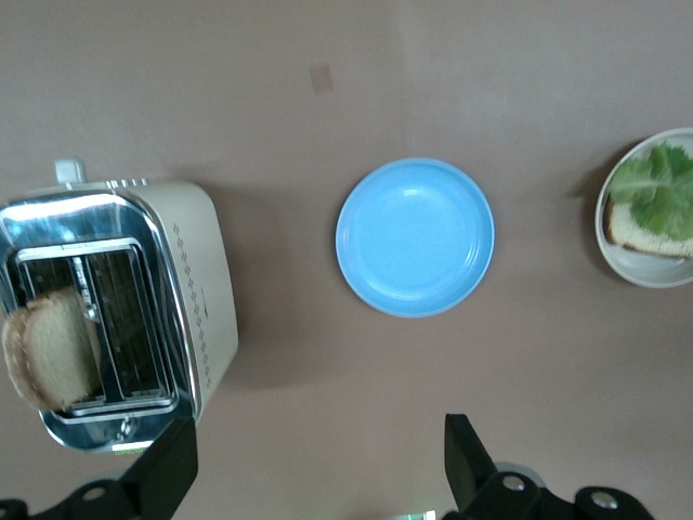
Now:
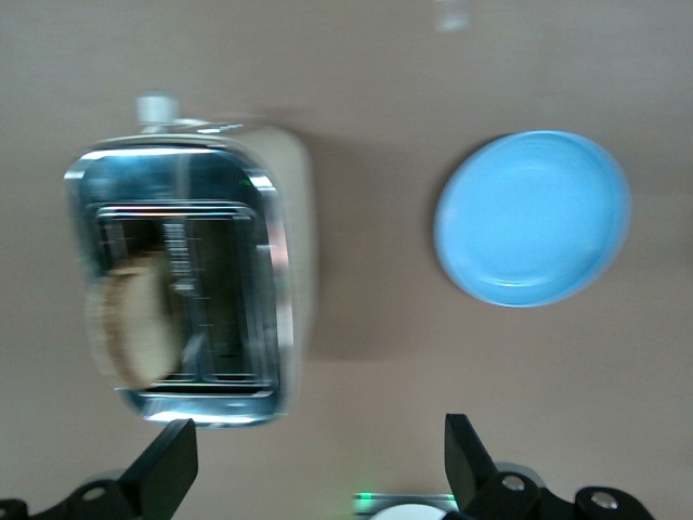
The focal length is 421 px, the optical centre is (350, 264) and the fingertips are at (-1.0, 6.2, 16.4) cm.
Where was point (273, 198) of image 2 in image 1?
[158, 231]
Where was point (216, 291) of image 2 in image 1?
[125, 319]
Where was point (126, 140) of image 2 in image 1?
[33, 193]
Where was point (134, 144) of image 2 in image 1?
[41, 196]
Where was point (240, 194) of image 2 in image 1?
[132, 230]
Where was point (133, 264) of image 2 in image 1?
[42, 298]
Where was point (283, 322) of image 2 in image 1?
[180, 337]
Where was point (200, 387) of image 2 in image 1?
[113, 407]
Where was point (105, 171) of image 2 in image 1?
[18, 221]
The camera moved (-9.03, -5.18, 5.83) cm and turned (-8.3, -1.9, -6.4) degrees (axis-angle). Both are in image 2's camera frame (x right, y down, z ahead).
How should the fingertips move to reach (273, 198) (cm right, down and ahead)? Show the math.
Same point in image 1: (158, 231)
Lens distortion: small
Corrected for the turn = (158, 231) rotated by (8.3, 1.9, 6.4) degrees = (178, 149)
Disparity in x = 178 - 273 = -95 px
Pixels from centre = 178 - 350 = -172 px
Depth = (focal length * move right - pixels from centre * move ahead) / disparity = (421 * (-9.03) - (-172) * 5.83) / (-95) = (-3801.63 - (-1002.76)) / (-95) = -2798.87 / (-95) = 29.5 cm
Right of the camera = (x - centre x) * depth / focal length = (273 - 350) * 29.5 / 421 = -5.4 cm
Down from the camera = (y - centre y) * depth / focal length = (198 - 264) * 29.5 / 421 = -4.6 cm
Offset = (right, down, depth) - fingertips = (-5.4, -4.6, 29.5) - (-1.0, 6.2, 16.4) = (-4.4, -10.8, 13.1) cm
Would the fingertips close on that exact spot? no
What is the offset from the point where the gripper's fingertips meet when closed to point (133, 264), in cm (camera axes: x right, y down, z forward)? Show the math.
Same point in image 1: (42, 298)
Lens distortion: small
Corrected for the turn = (42, 298) rotated by (8.3, 1.9, 6.4) degrees = (63, 204)
Disparity in x = 63 - 133 = -70 px
Pixels from centre = 63 - 350 = -287 px
Depth = (focal length * move right - pixels from centre * move ahead) / disparity = (421 * (-9.03) - (-287) * 5.83) / (-70) = (-3801.63 - (-1673.21)) / (-70) = -2128.42 / (-70) = 30.4 cm
Right of the camera = (x - centre x) * depth / focal length = (133 - 350) * 30.4 / 421 = -15.7 cm
Down from the camera = (y - centre y) * depth / focal length = (264 - 264) * 30.4 / 421 = 0.0 cm
Offset = (right, down, depth) - fingertips = (-15.7, 0.0, 30.4) - (-1.0, 6.2, 16.4) = (-14.7, -6.2, 14.0) cm
Would the fingertips close on that exact spot? no
